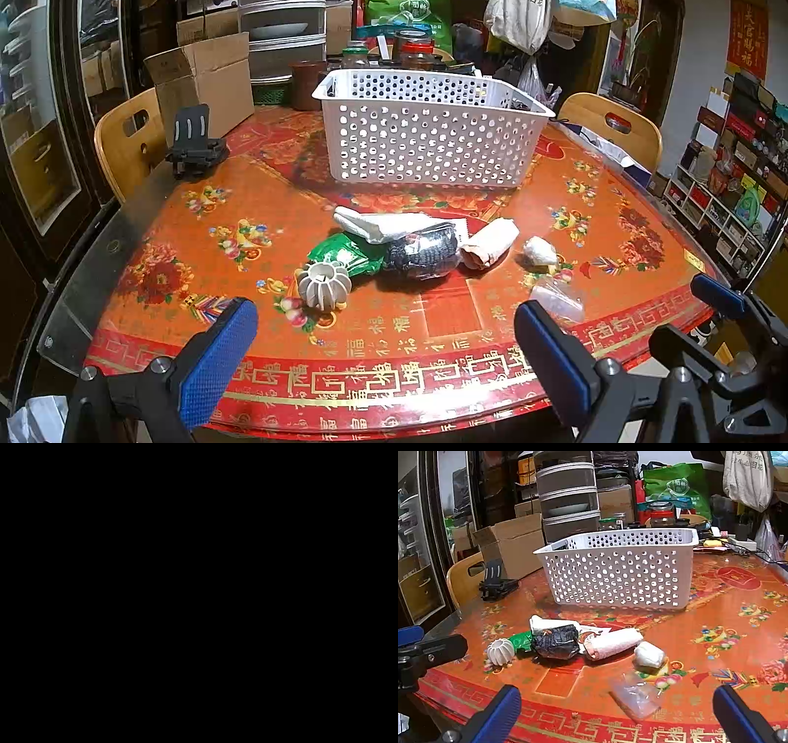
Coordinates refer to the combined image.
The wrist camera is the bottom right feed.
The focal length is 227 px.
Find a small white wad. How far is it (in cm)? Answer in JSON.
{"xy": [649, 654], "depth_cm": 27.0}
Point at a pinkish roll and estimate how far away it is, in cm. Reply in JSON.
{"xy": [614, 643], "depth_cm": 29.5}
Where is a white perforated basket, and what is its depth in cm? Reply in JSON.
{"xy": [620, 569], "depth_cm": 36.7}
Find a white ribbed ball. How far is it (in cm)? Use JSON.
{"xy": [500, 651], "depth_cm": 29.6}
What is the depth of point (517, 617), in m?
0.453
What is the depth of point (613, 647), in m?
0.294
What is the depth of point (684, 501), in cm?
111.8
